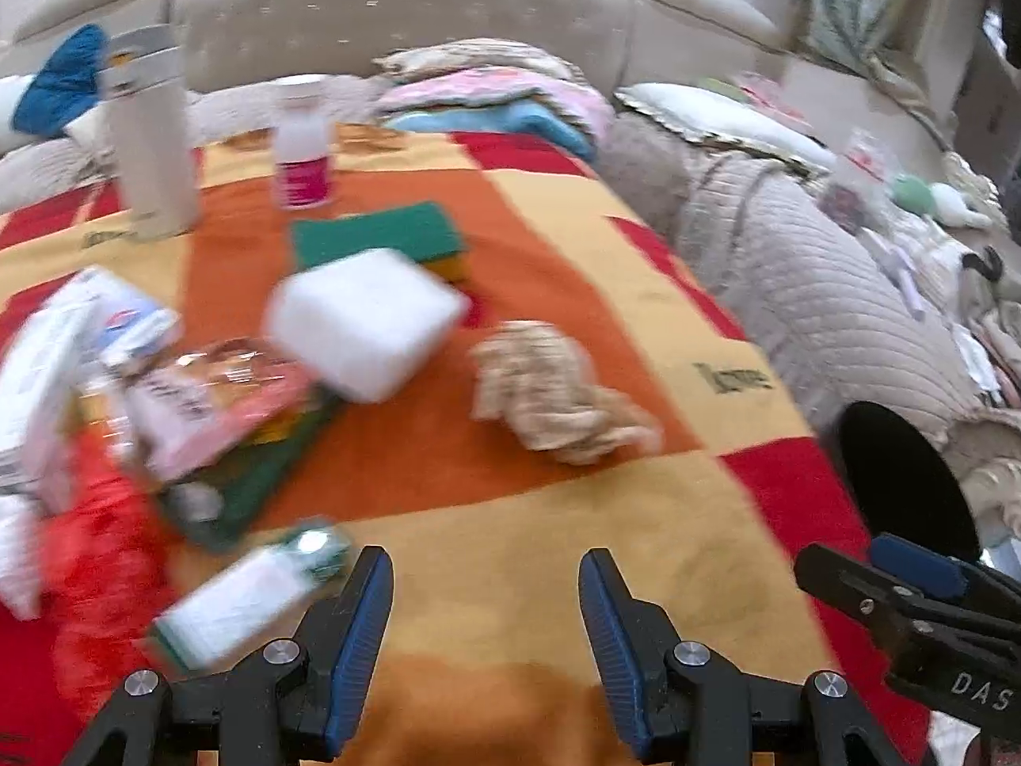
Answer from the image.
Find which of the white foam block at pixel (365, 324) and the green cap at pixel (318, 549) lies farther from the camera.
white foam block
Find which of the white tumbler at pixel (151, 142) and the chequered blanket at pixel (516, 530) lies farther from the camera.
white tumbler
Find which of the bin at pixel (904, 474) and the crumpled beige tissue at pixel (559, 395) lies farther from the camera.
bin
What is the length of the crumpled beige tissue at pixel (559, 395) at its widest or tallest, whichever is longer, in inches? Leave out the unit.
3.8
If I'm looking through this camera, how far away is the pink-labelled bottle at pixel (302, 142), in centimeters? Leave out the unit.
29.1
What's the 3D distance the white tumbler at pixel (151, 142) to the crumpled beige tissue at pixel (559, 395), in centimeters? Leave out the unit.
33.0
